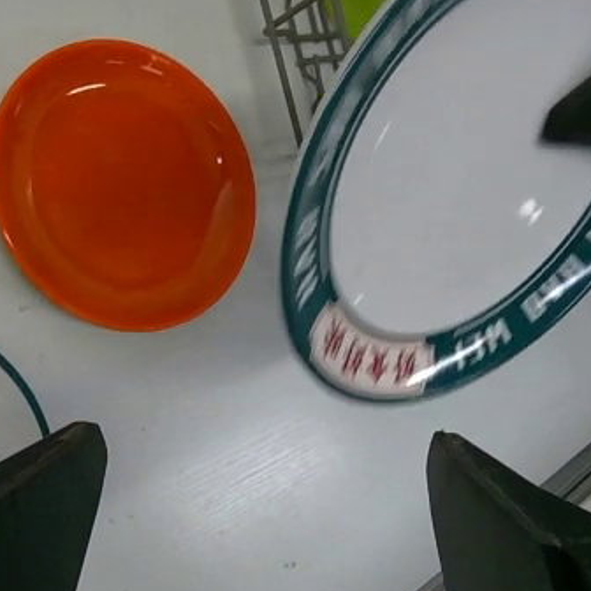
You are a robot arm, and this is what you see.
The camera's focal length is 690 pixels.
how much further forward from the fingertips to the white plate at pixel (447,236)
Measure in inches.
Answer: 4.2 in
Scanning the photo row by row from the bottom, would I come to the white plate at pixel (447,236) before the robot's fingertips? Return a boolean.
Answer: false
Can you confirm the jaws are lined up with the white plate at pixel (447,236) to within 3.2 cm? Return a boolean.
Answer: false
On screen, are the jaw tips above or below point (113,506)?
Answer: above
